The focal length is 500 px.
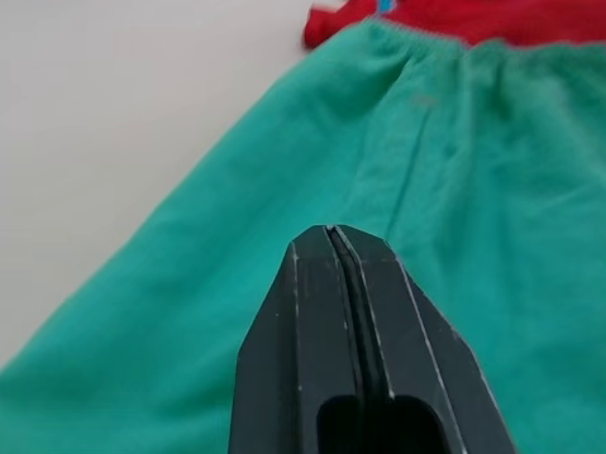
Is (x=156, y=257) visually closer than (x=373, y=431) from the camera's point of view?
No

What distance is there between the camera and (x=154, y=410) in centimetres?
10.7

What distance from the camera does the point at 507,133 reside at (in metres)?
0.204

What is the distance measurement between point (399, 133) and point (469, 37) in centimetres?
11.7

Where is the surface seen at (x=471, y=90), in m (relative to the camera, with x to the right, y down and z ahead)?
(0.074, -0.061, 0.220)

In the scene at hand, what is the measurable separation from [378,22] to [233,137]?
13.6 centimetres

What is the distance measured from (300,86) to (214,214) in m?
0.079

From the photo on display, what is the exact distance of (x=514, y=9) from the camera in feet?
0.977

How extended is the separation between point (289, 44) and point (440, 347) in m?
0.306

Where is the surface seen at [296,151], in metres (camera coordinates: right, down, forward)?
(-0.003, -0.028, 0.181)

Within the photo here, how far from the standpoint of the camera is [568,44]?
0.250 m

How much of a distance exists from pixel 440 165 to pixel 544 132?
50 millimetres

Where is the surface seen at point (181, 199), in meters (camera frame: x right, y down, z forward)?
(-0.038, -0.009, 0.153)

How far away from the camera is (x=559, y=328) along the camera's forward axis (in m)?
0.124

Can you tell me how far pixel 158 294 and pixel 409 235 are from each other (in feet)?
0.240

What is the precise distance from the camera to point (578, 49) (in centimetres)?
24.7

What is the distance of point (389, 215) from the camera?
156 mm

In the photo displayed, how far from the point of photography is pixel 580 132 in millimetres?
195

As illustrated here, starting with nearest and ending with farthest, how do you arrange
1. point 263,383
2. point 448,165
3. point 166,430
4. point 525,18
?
point 263,383
point 166,430
point 448,165
point 525,18

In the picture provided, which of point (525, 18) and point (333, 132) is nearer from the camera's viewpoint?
point (333, 132)

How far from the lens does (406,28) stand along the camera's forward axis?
0.290 m

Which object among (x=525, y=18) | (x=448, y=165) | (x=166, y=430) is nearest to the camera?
(x=166, y=430)
